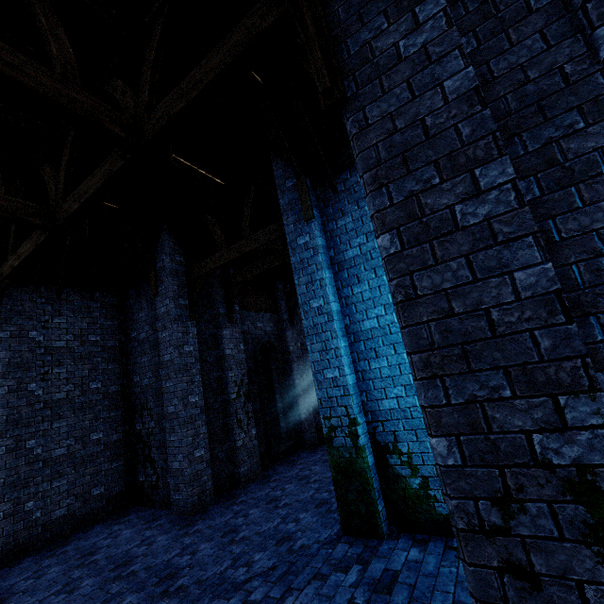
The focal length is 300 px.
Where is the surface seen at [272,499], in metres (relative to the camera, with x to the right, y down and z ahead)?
(-0.78, 5.22, 7.97)

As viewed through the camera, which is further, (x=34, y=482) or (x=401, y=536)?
(x=34, y=482)

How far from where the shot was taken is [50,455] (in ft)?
27.6

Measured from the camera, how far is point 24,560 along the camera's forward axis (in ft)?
23.7

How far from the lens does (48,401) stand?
28.5ft

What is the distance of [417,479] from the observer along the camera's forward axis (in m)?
5.30

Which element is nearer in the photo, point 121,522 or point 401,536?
point 401,536

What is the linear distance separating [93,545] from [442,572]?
7853 millimetres

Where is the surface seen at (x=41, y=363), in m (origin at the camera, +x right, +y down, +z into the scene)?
(-7.59, 1.80, 8.79)

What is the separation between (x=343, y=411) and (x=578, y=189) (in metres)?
4.84

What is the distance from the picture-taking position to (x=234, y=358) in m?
10.7

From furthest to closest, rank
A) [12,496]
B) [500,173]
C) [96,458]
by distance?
[96,458] → [12,496] → [500,173]

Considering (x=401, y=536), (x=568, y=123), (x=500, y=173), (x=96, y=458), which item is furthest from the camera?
(x=96, y=458)

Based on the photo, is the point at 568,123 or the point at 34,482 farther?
the point at 34,482

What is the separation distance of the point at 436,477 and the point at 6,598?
27.3 feet

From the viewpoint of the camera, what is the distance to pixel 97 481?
9.12 metres

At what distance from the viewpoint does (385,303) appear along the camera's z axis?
5.92 m

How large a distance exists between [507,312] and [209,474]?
30.0 feet

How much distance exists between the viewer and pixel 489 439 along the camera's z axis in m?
1.92

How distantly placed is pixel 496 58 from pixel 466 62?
2.13 feet

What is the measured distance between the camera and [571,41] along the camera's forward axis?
2.30 m

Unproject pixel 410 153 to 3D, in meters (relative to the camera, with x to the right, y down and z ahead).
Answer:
(0.85, -1.17, 2.38)

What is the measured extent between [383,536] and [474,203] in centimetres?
574
